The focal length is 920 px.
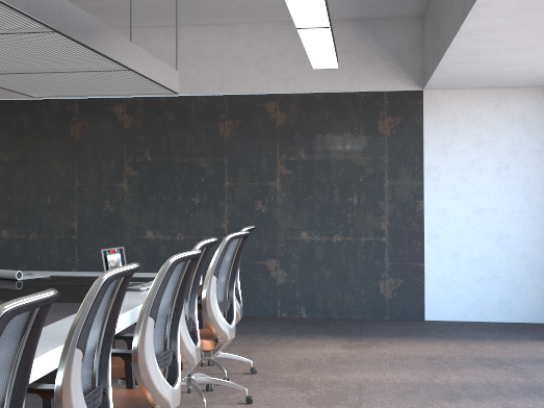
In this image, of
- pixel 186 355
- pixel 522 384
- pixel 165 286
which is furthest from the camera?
pixel 522 384

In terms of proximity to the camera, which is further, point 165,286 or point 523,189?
point 523,189

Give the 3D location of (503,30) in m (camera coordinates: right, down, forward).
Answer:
(1.61, -1.21, 6.58)

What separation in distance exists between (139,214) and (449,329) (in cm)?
368

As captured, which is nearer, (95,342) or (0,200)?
(95,342)

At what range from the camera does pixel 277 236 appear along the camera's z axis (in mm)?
10579

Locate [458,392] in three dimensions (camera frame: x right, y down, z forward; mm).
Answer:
(1304, 1330, 6731)

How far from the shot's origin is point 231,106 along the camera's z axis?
10.6 meters

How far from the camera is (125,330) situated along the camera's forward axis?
9425mm

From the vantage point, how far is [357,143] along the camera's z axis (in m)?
10.5

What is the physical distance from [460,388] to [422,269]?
3.62m

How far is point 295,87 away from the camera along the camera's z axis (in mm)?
10531

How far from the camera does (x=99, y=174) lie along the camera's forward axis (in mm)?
10772

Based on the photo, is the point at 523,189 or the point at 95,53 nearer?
the point at 95,53

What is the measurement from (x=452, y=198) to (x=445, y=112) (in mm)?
942

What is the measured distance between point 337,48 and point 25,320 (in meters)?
8.29

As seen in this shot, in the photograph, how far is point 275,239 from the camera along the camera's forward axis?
10578 mm

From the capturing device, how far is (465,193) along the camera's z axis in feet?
34.0

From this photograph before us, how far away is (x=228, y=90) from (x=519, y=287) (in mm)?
3868

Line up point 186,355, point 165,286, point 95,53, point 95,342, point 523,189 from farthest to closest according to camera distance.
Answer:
point 523,189 → point 95,53 → point 186,355 → point 165,286 → point 95,342

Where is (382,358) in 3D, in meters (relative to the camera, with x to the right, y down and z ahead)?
(0.93, 1.31, 8.04)

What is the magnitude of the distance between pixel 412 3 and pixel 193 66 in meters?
2.59

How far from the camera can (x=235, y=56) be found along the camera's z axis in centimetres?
1059
